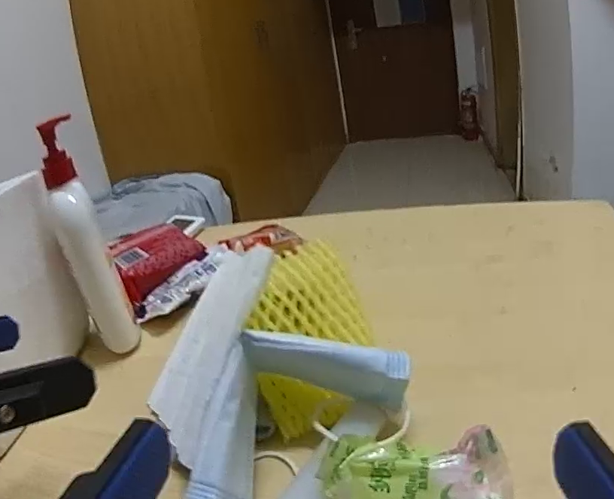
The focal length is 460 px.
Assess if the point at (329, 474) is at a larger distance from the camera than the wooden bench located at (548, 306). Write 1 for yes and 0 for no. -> 0
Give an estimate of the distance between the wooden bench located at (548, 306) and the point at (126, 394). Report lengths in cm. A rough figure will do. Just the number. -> 33
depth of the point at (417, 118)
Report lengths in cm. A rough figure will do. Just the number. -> 395
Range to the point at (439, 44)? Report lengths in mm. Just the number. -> 3609
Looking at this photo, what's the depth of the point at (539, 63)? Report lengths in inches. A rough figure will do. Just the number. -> 63
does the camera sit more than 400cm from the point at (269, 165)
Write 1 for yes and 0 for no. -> 0
